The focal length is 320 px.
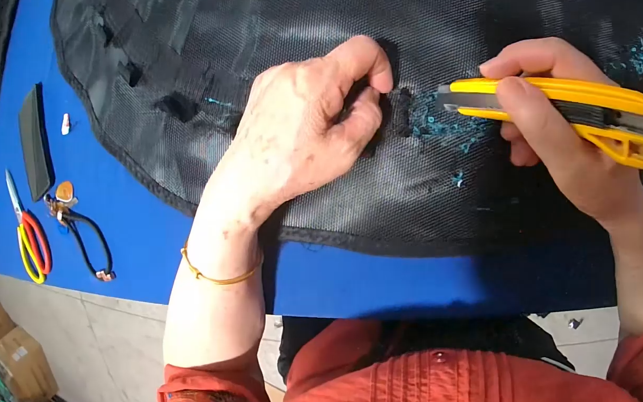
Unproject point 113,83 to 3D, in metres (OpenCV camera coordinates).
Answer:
(-0.219, -0.127, 0.268)

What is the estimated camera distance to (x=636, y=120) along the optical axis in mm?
97

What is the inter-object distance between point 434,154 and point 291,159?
0.114 metres

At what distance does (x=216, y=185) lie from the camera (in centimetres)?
20.7

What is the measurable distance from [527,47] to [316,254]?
8.88 inches

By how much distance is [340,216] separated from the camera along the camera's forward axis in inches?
10.18

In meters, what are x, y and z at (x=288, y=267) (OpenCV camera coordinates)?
(-0.031, 0.059, 0.286)

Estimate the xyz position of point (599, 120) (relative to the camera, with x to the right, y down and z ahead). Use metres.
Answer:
(0.132, -0.045, 0.109)

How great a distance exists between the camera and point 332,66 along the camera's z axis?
17.5 cm

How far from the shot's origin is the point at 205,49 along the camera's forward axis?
0.829 feet

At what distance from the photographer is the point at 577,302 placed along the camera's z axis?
24.4 cm

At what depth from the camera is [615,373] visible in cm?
17.3

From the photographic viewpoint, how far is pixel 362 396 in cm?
19.0

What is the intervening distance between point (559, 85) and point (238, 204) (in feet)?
0.644

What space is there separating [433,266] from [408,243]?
1.24 inches

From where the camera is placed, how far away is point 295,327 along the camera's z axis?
43.8cm
